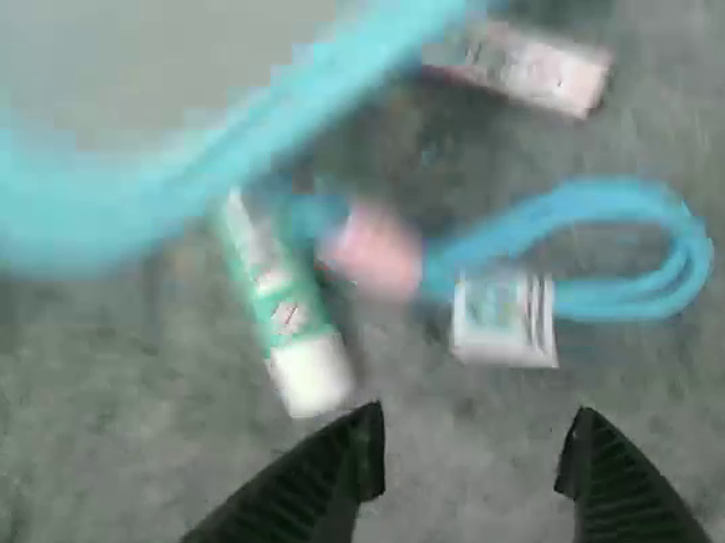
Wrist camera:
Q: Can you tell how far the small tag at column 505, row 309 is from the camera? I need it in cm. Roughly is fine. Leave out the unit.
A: 19
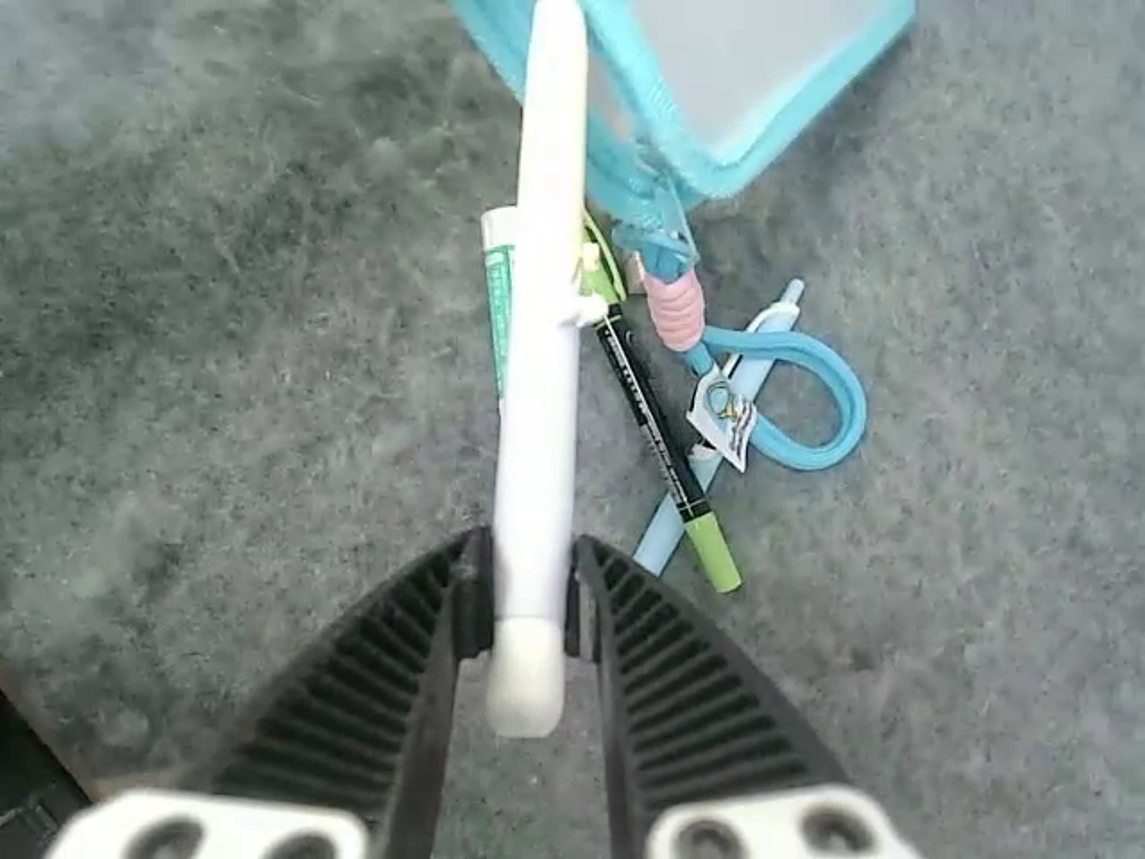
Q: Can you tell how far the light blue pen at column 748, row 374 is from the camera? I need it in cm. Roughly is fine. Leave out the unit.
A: 28
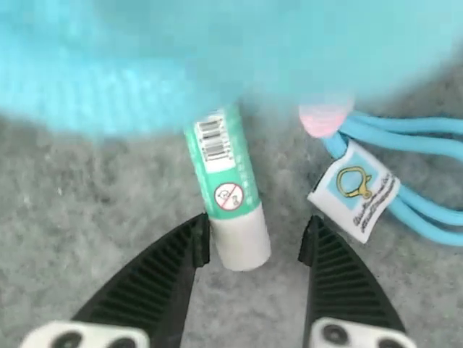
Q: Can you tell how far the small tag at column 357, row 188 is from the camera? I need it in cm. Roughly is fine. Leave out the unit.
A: 13
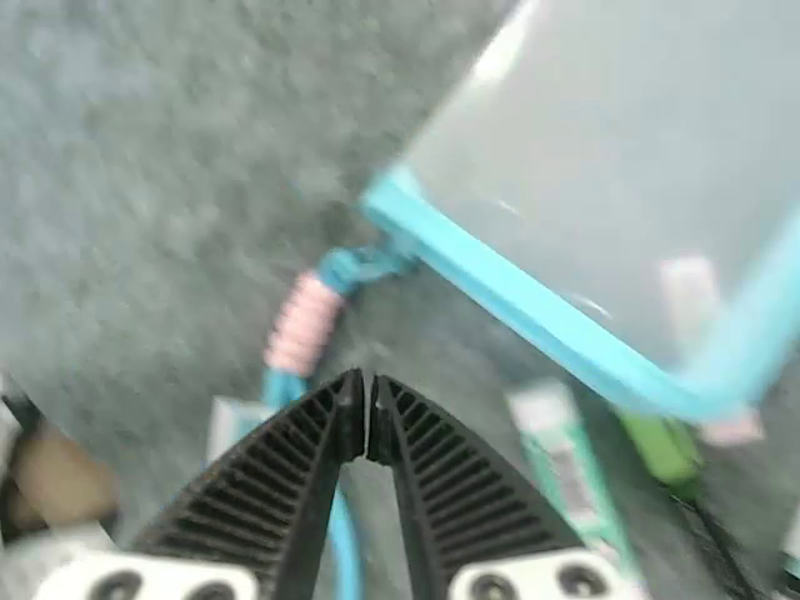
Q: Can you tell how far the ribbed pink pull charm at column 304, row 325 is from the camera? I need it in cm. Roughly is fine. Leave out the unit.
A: 19
